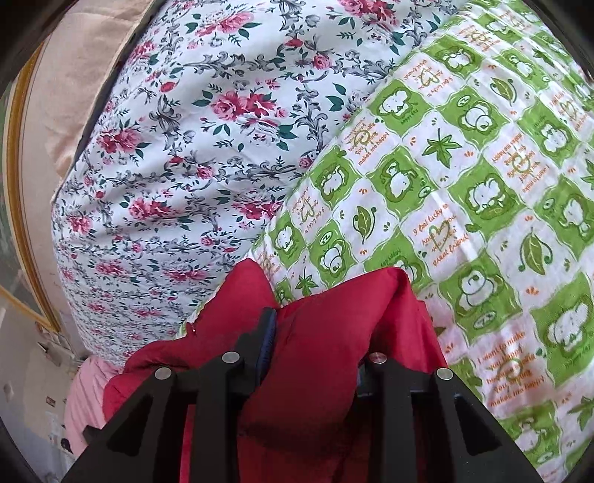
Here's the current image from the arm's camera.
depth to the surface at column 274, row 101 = 16.2 centimeters
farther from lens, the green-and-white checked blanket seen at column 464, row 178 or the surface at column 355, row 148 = the surface at column 355, row 148
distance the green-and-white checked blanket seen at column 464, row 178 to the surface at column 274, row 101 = 15.9 centimeters
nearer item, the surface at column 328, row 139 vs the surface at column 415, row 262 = the surface at column 415, row 262
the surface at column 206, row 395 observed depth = 5.9 centimeters
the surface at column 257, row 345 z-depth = 9.2 centimeters
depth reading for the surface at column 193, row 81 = 13.3 centimeters
